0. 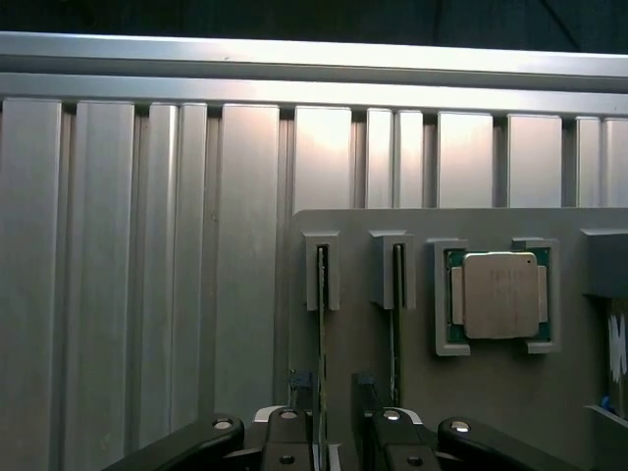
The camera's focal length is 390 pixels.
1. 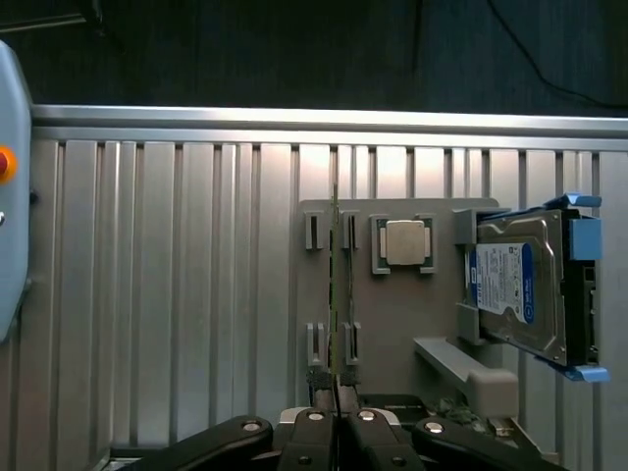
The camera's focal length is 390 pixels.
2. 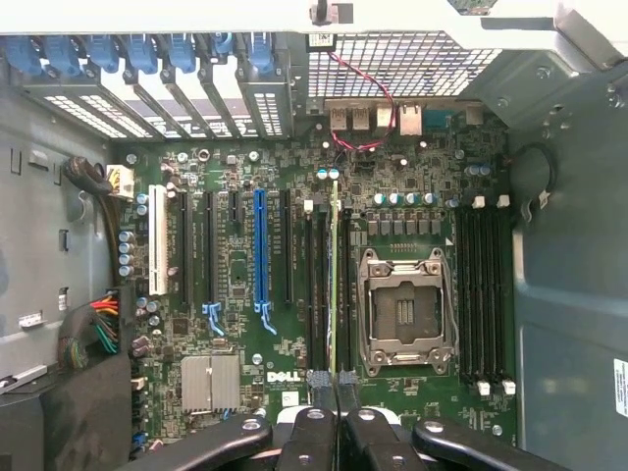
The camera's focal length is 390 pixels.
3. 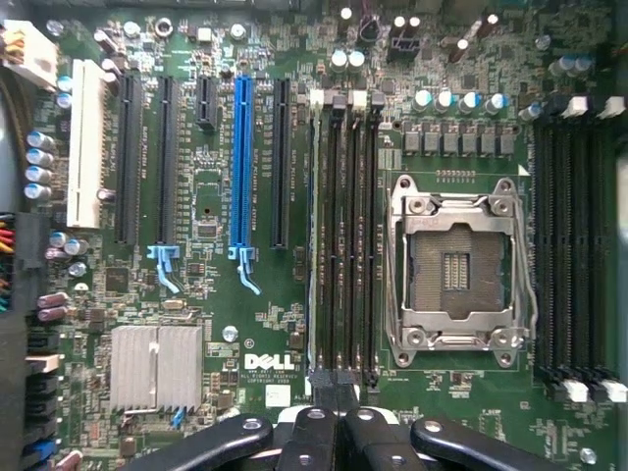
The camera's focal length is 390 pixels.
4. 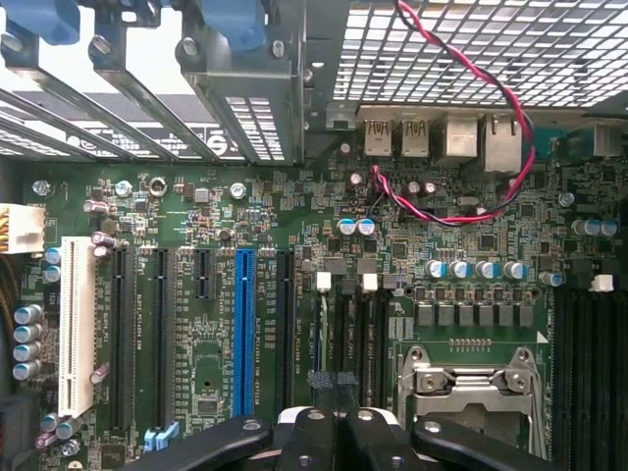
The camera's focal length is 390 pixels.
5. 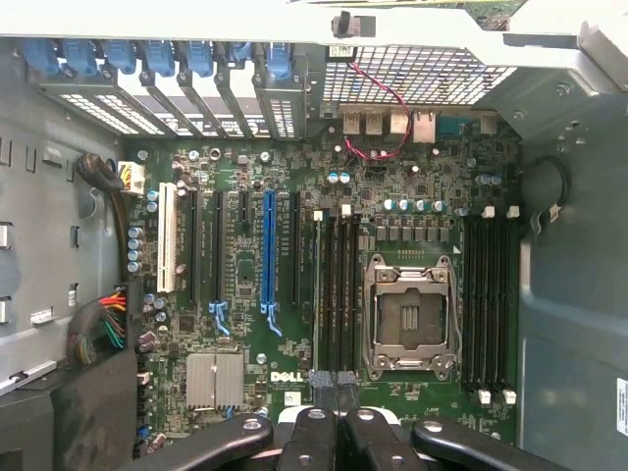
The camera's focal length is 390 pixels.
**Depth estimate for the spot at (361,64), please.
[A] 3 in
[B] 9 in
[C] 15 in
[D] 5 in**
B

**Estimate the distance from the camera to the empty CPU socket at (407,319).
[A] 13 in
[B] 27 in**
A

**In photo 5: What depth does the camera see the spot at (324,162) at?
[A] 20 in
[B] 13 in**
B

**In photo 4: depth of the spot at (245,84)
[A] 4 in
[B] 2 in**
A

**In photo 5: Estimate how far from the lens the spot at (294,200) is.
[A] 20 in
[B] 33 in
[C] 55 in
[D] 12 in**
D

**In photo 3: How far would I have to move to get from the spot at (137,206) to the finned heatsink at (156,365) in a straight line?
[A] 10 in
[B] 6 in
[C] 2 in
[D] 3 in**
D

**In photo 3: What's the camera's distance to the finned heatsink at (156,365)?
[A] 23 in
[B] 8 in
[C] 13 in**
B

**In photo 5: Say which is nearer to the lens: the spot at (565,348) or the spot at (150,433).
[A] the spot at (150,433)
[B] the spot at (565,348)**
B

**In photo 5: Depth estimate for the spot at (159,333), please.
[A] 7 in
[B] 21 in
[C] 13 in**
C

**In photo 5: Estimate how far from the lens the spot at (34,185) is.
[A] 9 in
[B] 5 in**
A

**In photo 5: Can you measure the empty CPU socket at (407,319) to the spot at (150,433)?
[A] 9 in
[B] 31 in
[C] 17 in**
A

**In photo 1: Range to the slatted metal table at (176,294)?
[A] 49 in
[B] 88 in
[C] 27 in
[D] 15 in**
D

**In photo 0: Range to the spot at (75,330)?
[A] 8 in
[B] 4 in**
A

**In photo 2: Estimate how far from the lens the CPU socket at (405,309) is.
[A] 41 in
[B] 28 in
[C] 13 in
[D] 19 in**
C

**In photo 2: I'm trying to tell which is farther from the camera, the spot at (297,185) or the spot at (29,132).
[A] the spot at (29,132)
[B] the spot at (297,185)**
B

